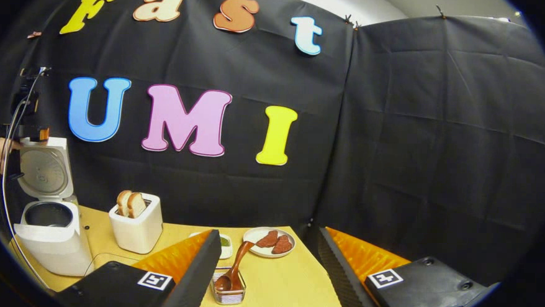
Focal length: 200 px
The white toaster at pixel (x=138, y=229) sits 443 millimeters from the camera.
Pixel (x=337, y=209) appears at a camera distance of 958 millimeters.
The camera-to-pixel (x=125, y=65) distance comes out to 596 millimeters.
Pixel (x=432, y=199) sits 567 millimeters from the camera.
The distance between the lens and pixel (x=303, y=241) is 1097 millimeters.
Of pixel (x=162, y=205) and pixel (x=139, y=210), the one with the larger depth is pixel (x=162, y=205).
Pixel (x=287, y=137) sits 924 millimeters from the camera.
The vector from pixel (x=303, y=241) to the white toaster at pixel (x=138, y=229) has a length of 944 millimeters.
